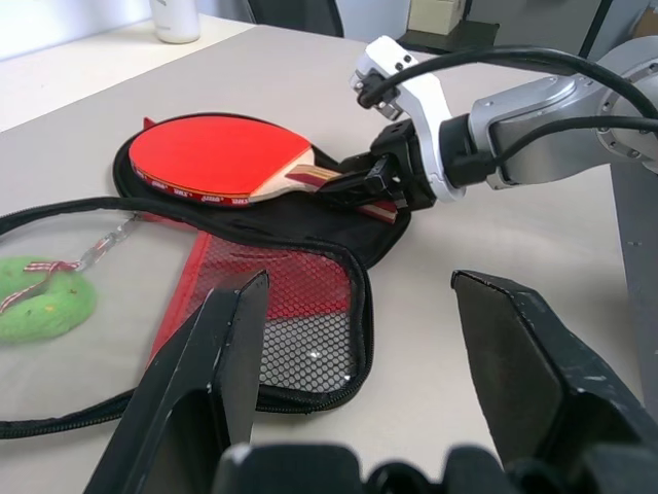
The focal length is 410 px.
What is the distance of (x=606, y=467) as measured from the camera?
5.5 centimetres

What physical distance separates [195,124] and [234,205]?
0.14 meters

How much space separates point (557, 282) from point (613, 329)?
45 mm

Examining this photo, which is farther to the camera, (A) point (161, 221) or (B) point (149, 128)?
(B) point (149, 128)

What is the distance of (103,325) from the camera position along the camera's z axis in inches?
9.48

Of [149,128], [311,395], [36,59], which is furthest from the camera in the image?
[36,59]

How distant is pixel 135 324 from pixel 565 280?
291mm

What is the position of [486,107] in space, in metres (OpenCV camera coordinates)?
(0.101, -0.090, 0.256)

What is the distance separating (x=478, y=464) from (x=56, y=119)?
51.8 cm

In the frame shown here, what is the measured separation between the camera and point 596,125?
0.21m

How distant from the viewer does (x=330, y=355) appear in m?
0.23

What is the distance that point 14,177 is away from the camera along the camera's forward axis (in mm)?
346

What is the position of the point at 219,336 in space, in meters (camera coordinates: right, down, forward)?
(-0.018, 0.014, 0.068)

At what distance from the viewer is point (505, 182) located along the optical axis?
0.879 ft

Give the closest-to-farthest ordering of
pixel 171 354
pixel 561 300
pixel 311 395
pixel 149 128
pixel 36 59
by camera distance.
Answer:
pixel 171 354 < pixel 311 395 < pixel 561 300 < pixel 149 128 < pixel 36 59

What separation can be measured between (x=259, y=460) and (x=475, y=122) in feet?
0.82

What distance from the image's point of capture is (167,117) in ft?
1.47

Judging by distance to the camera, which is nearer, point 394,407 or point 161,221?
point 394,407

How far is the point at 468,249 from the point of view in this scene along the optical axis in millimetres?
306

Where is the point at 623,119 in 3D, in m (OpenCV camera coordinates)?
(0.151, -0.066, 0.204)

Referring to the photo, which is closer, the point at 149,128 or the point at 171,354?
the point at 171,354

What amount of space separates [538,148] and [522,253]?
0.09 meters

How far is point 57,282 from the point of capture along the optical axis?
0.25 m
